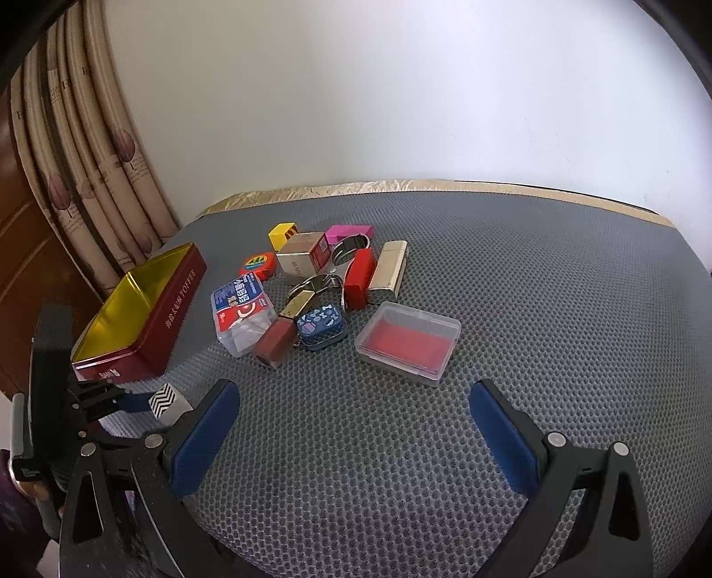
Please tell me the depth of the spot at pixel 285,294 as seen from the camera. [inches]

12.8 in

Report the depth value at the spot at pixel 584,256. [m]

0.245 m

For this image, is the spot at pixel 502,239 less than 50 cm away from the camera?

yes

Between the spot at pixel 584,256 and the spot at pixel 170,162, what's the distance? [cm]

106.3 cm

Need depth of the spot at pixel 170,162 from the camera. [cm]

66.7 cm

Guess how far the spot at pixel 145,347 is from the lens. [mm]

240 mm

